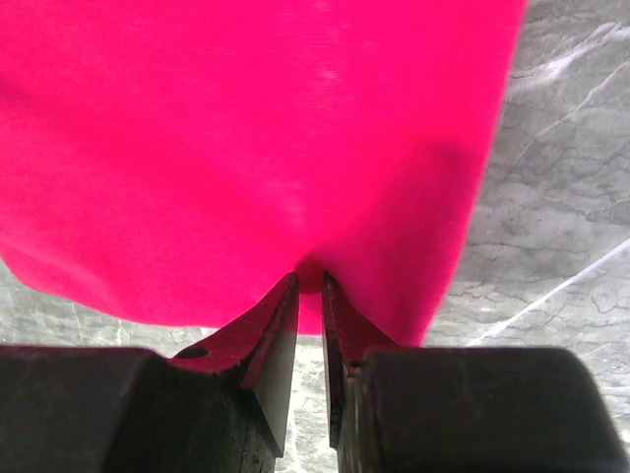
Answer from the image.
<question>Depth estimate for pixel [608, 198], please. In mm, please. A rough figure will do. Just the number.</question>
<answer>119</answer>
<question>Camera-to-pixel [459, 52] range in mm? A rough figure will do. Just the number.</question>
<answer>102</answer>
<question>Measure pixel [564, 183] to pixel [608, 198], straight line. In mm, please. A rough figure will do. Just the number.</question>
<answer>14</answer>
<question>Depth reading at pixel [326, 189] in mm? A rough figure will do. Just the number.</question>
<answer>133</answer>
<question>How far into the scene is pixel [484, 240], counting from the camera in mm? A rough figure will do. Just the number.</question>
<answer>139</answer>
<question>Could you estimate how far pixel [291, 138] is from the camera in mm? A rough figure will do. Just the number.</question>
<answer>125</answer>
